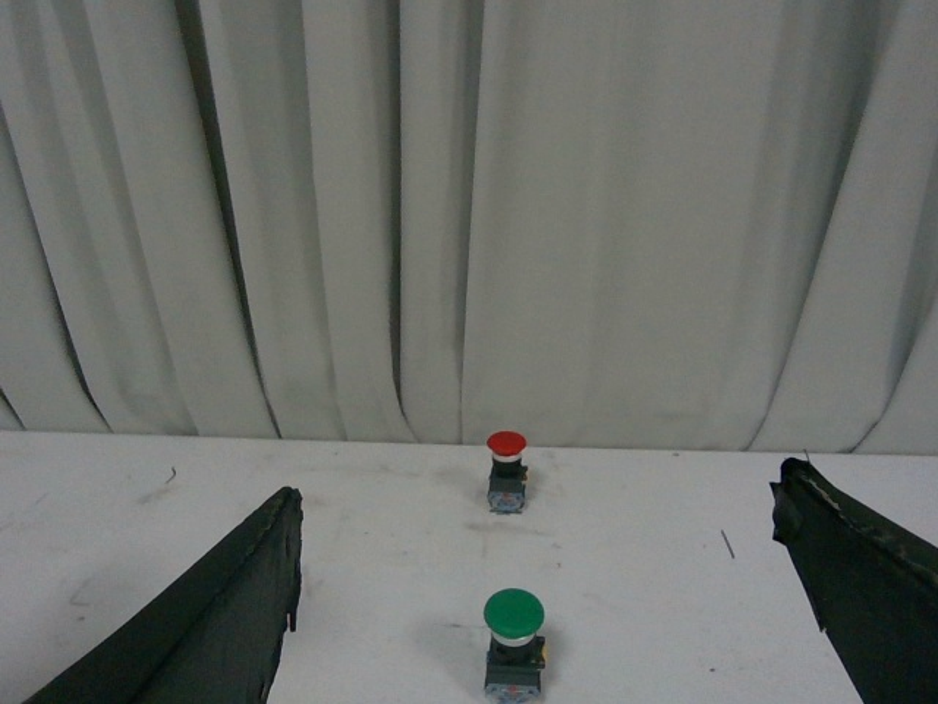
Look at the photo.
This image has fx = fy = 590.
(1) The green button @ 515,631 relative to the end effector axis, up/down, as seen from the wrist camera?
1: 24 cm up 2: 24 cm down
Solution: 2: 24 cm down
(2) What depth does the camera see the green button @ 515,631 at?
1: 19 cm 2: 35 cm 3: 64 cm
Solution: 2: 35 cm
